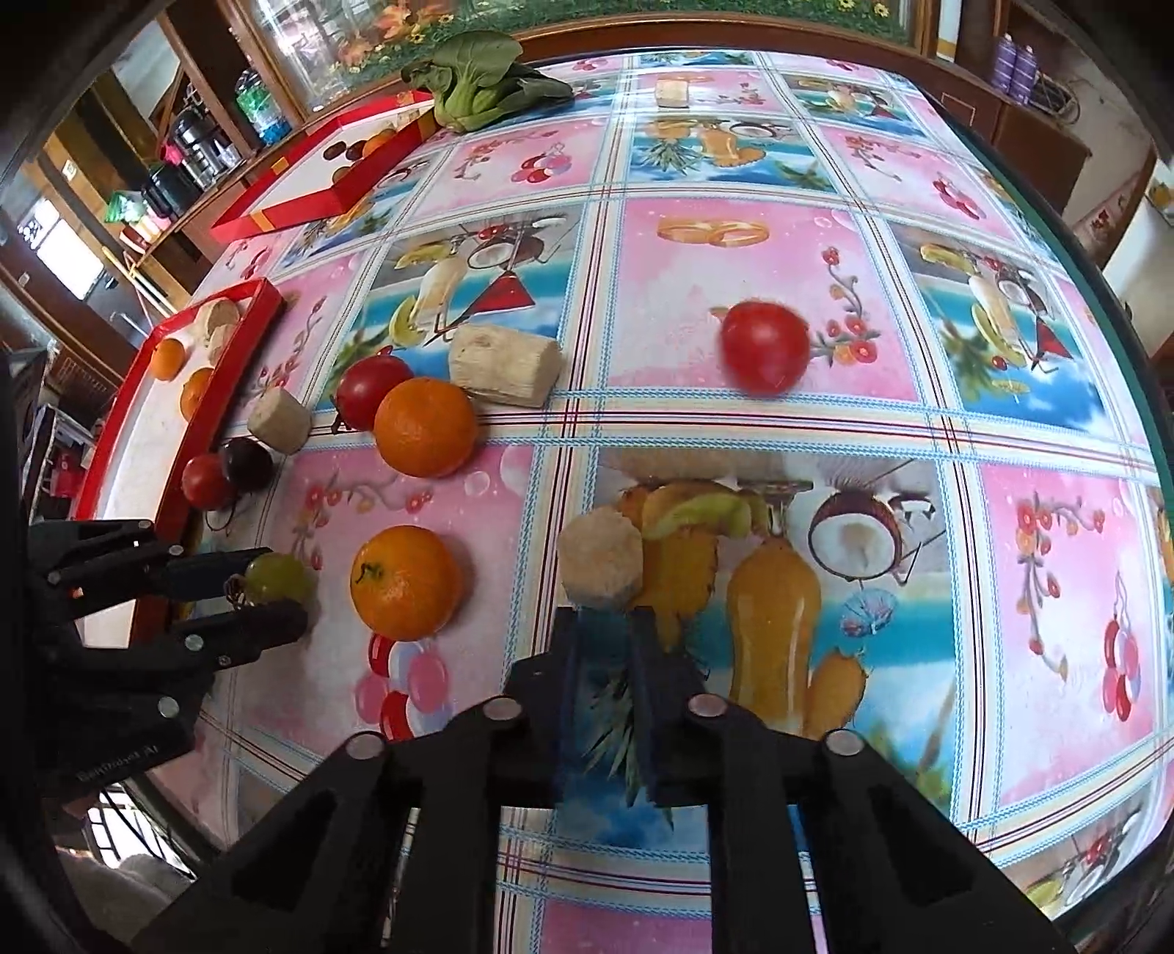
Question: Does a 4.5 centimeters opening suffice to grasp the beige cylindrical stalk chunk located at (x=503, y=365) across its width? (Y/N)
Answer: Y.

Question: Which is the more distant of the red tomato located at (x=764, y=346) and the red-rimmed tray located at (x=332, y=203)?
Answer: The red-rimmed tray is deeper.

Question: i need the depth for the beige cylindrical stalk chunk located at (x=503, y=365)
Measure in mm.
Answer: Around 141 millimeters.

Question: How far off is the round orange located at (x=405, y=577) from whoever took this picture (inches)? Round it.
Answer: It's roughly 5 inches from the lens.

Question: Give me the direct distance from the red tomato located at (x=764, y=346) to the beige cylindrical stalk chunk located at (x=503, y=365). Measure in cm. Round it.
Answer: Roughly 8 centimeters.

